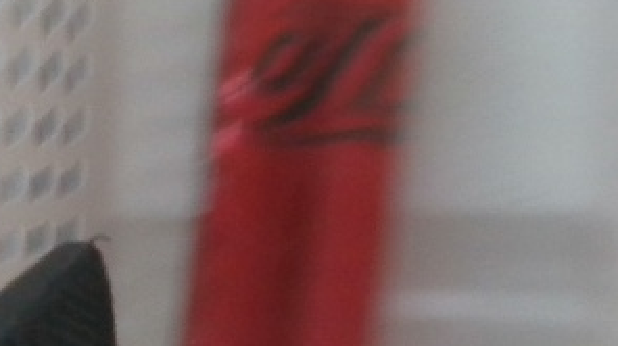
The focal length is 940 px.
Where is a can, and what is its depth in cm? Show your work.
Location: (307, 165)
Edge pixels: (209, 169), (390, 192)
Span in the image = sqrt((390 - 209)^2 + (192 - 169)^2) = 182 px
Actual span: about 4.5 cm
Distance from the camera = focal length * actual span / span in the image = 940 * 4.5 / 182 = 23.2 cm
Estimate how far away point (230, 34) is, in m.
0.24
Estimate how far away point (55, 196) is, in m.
0.25
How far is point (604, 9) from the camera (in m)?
0.29
